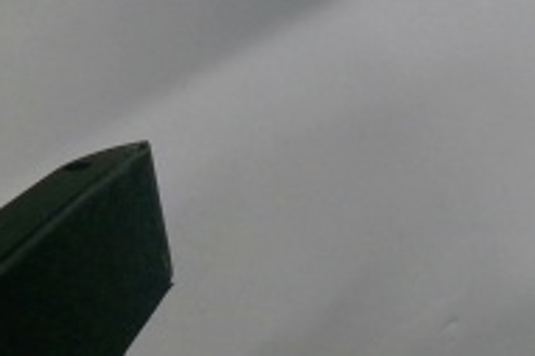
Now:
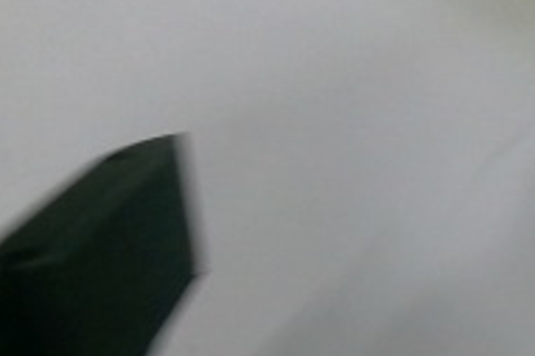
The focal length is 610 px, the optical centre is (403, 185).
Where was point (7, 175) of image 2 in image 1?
[445, 224]
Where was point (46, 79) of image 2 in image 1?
[466, 120]
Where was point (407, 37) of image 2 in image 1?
out of view
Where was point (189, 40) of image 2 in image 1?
out of view
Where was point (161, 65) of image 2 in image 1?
out of view
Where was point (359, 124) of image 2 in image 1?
out of view
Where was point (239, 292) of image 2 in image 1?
out of view
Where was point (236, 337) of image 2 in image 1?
out of view
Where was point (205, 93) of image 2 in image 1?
out of view
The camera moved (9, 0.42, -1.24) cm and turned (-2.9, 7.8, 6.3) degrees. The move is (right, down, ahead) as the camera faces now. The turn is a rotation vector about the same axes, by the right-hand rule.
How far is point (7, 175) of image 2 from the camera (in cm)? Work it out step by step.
In image 1: (445, 224)
Lens distortion: small
Corrected for the turn = (445, 224) rotated by (2.9, -7.8, -6.3) degrees = (364, 193)
Parallax in x = 364 − 7 = 357 px
Pixels from centre = 364 − 403 = -39 px
Depth = (focal length × move right − pixels from centre × move ahead) / parallax = (610 × 9 − (-39) × (-1.24)) / 357 = (5490 − 48.36) / 357 = 5441.64 / 357 = 15.2 cm
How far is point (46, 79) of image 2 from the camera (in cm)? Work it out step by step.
In image 1: (466, 120)
Lens distortion: small
Corrected for the turn = (466, 120) rotated by (2.9, -7.8, -6.3) degrees = (374, 87)
Parallax in x = 374 − 46 = 328 px
Pixels from centre = 374 − 403 = -29 px
Depth = (focal length × move right − pixels from centre × move ahead) / parallax = (610 × 9 − (-29) × (-1.24)) / 328 = (5490 − 35.96) / 328 = 5454.04 / 328 = 16.6 cm
